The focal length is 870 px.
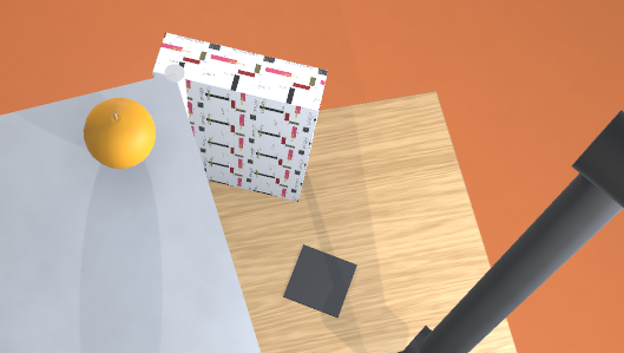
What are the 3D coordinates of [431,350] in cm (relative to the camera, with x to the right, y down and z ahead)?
(13.3, 19.4, 96.7)

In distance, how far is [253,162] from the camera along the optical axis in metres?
1.150

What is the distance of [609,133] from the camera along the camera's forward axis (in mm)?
670

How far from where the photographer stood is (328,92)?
2.131m

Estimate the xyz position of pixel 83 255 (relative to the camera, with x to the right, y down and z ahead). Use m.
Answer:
(-0.195, 0.067, 0.731)

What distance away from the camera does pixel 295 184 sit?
1.188m

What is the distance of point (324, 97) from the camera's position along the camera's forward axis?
6.973 ft

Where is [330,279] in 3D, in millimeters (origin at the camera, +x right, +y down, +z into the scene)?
(26, 142, 1197)

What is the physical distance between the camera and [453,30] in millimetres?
2235

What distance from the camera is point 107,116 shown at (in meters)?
0.722

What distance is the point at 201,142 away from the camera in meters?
1.128

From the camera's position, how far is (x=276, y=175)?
1.173m
